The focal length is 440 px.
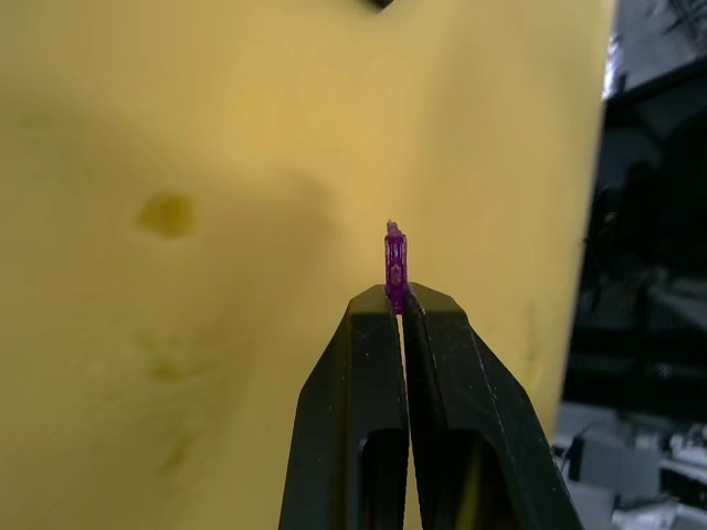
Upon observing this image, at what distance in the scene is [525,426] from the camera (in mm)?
61

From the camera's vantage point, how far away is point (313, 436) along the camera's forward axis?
0.201ft

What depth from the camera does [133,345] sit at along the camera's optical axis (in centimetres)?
9.7

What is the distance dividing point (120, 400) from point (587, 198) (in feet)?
0.780

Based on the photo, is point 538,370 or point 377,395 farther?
point 538,370

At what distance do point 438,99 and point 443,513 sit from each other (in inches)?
5.64

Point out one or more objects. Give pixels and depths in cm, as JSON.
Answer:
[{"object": "purple fuse", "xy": [396, 257], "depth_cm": 9.4}]

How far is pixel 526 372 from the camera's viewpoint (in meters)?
0.189

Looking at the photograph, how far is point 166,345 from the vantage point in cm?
10.0

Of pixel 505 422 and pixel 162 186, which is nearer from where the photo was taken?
pixel 505 422

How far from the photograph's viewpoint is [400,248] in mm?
95

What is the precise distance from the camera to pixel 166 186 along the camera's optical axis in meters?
0.104

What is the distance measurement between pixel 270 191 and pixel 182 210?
24 mm

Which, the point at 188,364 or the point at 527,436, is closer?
the point at 527,436

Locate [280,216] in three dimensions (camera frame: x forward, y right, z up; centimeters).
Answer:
(12.0, -2.0, 1.1)

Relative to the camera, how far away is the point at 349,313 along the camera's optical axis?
78 mm

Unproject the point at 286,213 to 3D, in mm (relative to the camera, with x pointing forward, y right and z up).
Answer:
(122, -18, 12)
